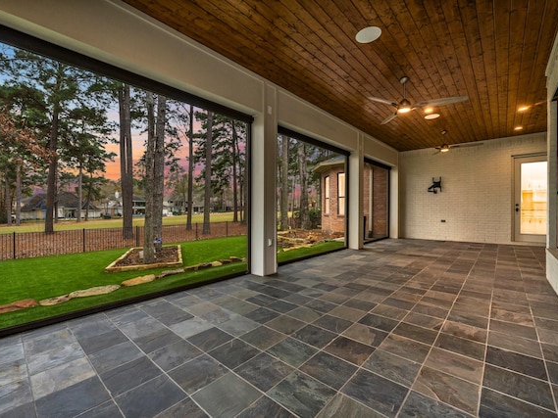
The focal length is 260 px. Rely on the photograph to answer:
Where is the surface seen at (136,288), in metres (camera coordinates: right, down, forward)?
(-1.97, 1.10, 3.55)

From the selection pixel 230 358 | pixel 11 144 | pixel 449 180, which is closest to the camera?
pixel 230 358

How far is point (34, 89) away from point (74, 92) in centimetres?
41

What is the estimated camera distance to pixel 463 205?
8.29m

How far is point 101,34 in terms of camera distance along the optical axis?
2.41m

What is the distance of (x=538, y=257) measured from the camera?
18.6 ft

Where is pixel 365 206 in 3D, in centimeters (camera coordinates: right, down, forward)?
(293, -10, 901)

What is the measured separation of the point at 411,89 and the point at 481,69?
3.15ft

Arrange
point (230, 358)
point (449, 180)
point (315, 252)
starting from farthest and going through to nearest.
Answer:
point (449, 180) → point (315, 252) → point (230, 358)

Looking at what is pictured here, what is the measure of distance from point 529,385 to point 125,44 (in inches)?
165

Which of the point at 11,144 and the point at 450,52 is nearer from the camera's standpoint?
the point at 11,144

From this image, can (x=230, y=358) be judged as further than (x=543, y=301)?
No

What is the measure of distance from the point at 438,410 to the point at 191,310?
2217 millimetres

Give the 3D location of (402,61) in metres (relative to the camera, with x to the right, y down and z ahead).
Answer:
(1.72, -2.07, 3.70)

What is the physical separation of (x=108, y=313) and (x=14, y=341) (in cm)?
70

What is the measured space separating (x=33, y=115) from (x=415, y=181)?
973 centimetres

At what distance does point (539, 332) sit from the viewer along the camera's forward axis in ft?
7.68

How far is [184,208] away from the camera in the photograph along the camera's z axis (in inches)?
196

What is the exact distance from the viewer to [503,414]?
4.59 ft

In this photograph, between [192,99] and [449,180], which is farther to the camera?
[449,180]

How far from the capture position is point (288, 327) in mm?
2371

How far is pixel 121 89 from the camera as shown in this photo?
384 cm

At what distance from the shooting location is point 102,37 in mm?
2416
